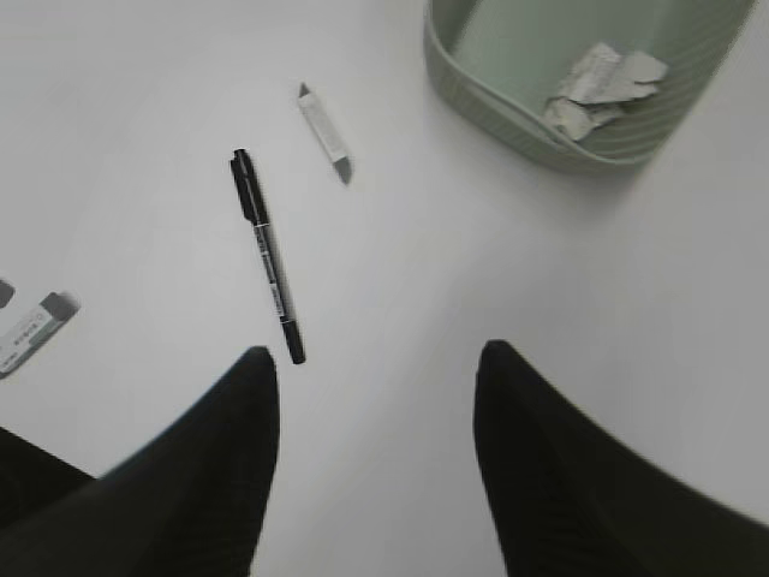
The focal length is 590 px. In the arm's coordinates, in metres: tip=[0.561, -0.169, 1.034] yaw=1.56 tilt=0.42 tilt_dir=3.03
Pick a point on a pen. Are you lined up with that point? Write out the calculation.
Pen: at (255, 210)
Spot straight below the gripper: (356, 303)
Offset right in the picture ≈ -0.062 m
Offset up in the picture ≈ 0.057 m
Picture right, in the arm's axes = (cos(yaw), sin(yaw)) = (cos(1.56), sin(1.56)) = (0.011, 1.000)
Picture up, in the arm's axes = (-sin(yaw), cos(yaw)) = (-1.000, 0.011)
Move = offset right * picture right + offset up * picture up = -0.062 * (0.011, 1.000) + 0.057 * (-1.000, 0.011) = (-0.058, -0.061) m
Goal = tip + move = (0.561, -0.169) + (-0.058, -0.061) = (0.503, -0.230) m
Length of the move = sqrt((-0.058)^2 + (-0.061)^2) = 0.084 m
Lined up (within 0.02 m)? 0.084 >= 0.02, so no
